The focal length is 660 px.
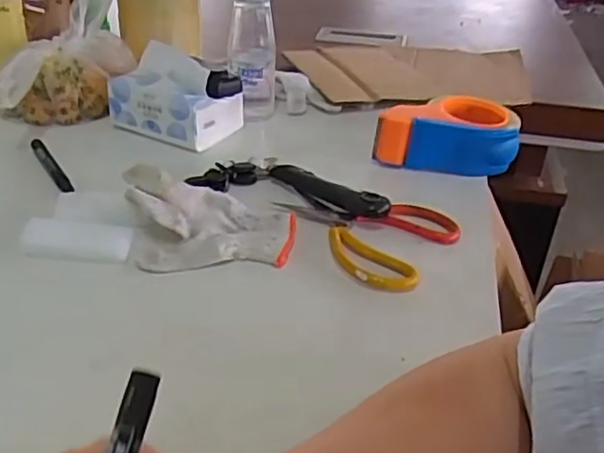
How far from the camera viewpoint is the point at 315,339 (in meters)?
0.526

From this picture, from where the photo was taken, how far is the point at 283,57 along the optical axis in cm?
105.9

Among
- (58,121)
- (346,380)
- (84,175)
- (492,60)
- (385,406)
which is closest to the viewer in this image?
(385,406)

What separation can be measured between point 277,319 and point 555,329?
0.789 feet

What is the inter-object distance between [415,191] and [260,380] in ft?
1.169

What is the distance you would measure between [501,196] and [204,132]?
1.696 ft

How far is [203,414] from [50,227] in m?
0.254

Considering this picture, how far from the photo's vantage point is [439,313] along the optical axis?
551mm

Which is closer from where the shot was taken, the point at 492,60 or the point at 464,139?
the point at 464,139

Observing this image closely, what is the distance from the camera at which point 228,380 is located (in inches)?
18.71

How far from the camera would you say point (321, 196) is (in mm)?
666

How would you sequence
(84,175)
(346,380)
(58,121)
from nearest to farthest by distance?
1. (346,380)
2. (84,175)
3. (58,121)

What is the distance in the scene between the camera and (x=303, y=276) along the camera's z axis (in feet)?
1.910

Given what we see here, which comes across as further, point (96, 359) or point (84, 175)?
point (84, 175)

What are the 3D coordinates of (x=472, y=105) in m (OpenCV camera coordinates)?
(0.203, -0.145, 0.788)

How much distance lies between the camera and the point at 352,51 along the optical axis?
111.5cm

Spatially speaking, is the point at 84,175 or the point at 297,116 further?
the point at 297,116

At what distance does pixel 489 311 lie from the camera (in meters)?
0.554

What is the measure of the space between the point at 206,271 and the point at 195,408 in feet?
0.507

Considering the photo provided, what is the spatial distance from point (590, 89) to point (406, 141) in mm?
471

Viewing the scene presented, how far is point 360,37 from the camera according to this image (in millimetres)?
1195

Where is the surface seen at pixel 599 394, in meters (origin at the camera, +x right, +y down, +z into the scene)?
(0.145, 0.082, 0.330)

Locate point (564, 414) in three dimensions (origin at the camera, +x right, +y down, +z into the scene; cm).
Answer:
(13.2, 9.4, 33.8)
